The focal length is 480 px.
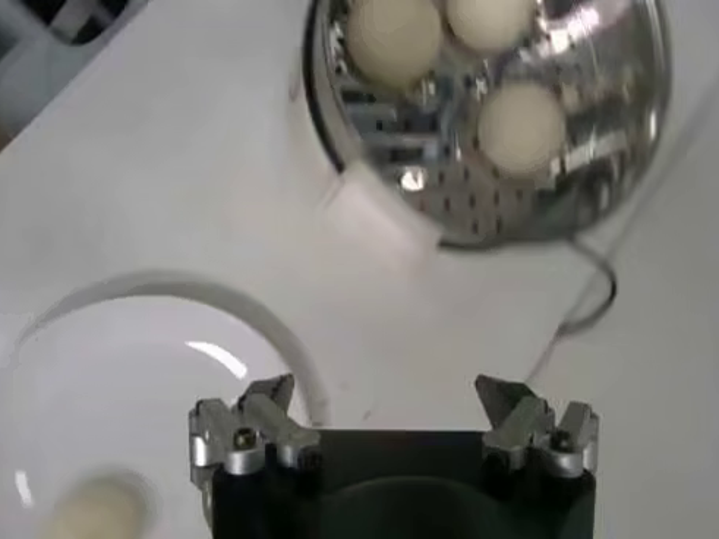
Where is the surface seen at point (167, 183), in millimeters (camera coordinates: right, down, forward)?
(-194, -86, 485)

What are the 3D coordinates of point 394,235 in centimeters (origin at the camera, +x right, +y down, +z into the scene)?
(2.5, -2.5, 34.4)

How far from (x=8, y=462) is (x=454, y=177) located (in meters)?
0.484

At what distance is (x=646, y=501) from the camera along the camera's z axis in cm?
58.4

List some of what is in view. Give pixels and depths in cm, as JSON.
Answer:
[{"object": "steamer", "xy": [593, 163], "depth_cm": 40.6}, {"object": "plate", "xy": [68, 353], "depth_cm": 45.3}]

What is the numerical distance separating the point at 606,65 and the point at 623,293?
0.917 feet

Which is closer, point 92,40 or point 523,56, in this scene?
point 523,56

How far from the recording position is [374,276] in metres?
0.545

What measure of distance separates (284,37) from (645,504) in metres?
0.696

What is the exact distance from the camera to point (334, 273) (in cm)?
53.2

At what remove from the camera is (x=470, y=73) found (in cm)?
41.6

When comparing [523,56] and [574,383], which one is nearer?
[523,56]

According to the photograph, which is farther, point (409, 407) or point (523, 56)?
point (409, 407)

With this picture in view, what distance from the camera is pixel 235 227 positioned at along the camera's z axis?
0.503 m

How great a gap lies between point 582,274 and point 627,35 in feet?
0.997

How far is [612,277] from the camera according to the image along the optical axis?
606 millimetres

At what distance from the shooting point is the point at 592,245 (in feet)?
2.068

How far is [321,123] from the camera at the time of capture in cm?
36.5
